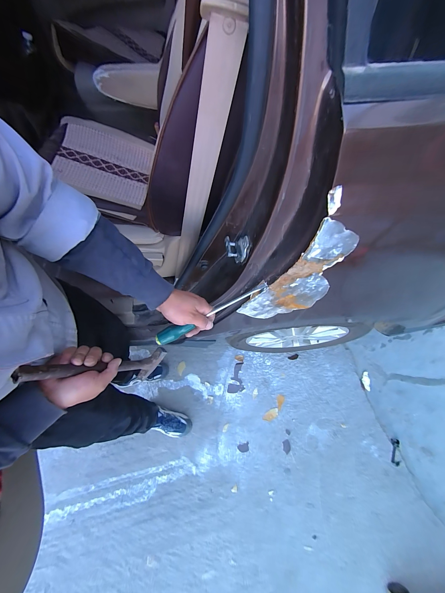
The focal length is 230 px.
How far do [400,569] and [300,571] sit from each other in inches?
17.33

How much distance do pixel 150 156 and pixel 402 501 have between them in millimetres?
1910

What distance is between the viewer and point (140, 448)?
3.706 ft

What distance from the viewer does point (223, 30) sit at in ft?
0.938

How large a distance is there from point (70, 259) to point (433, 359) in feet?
6.001

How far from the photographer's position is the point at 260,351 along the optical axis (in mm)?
1267

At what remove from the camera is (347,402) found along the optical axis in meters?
1.247

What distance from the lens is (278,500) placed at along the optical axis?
1073 mm

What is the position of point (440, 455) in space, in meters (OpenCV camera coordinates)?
(1.118, 0.816, 1.172)

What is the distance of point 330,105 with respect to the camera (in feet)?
0.792

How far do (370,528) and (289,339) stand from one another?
0.925 m

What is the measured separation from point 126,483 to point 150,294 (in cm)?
115.3

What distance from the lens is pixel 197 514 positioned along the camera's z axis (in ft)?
3.433

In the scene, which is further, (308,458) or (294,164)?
(308,458)

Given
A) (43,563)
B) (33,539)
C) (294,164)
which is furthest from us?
(43,563)

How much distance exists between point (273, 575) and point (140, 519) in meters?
0.619

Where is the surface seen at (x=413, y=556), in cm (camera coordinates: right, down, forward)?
(85.6, 117.0, 102.8)

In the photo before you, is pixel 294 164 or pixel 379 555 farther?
pixel 379 555

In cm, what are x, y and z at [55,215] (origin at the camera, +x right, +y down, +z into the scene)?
(-23.1, -11.2, 31.6)

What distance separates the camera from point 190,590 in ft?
3.142

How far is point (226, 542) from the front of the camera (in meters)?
1.013

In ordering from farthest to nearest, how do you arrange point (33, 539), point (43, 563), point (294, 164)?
point (43, 563)
point (33, 539)
point (294, 164)
